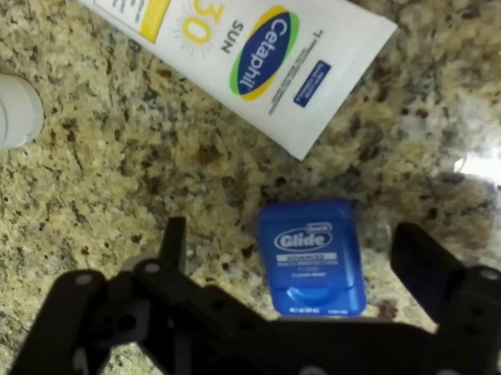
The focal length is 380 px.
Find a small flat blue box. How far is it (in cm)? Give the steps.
Location: (312, 260)
Edges: (263, 267), (360, 254)
Apparent size = √((360 − 263)² + (267 − 254)²) = 98 px
True size ≈ 4.0 cm
Depth = focal length × true size / apparent size = 380 × 4.0 / 98 = 15.5 cm
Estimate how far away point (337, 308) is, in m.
0.159
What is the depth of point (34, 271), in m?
0.243
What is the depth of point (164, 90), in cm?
18.0
